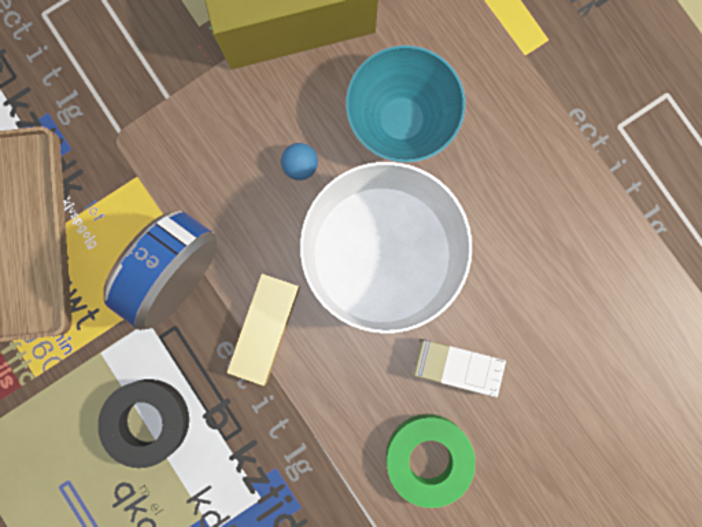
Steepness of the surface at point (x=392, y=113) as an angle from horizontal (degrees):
0°
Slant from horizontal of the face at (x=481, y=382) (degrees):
0°
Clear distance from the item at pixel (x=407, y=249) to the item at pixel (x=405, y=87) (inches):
0.4 inches
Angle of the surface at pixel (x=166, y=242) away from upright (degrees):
60°
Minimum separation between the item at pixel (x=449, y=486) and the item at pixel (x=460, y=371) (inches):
1.0 inches
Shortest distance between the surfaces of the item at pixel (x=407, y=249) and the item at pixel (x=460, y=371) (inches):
0.6 inches
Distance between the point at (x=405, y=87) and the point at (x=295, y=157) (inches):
4.1 inches
